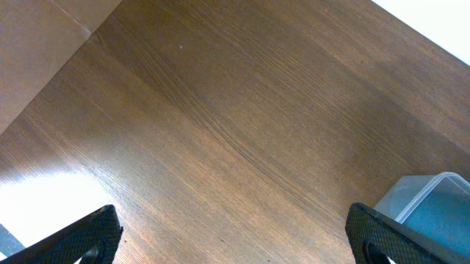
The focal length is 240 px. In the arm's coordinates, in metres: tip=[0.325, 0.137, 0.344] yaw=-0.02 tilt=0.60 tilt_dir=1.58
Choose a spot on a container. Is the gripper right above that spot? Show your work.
Container: pixel (408, 205)
Going straight down, the gripper lands at: (239, 177)
Error right in the picture ≈ 0.224 m
Error up in the picture ≈ -0.031 m
Picture right, in the arm's axes = (cos(yaw), sin(yaw)) = (cos(-0.02), sin(-0.02)) = (1.000, -0.020)
Picture up, in the arm's axes = (-sin(yaw), cos(yaw)) = (0.020, 1.000)
Move = error right * picture right + error up * picture up = 0.224 * (1.000, -0.020) + (-0.031) * (0.020, 1.000) = (0.223, -0.035) m
New position = tip + move = (0.325, 0.137) + (0.223, -0.035) = (0.548, 0.102) m
Distance to move = sqrt(0.223^2 + (-0.035)^2) = 0.226 m
Lined up (within 0.02 m)? 0.226 >= 0.02, so no
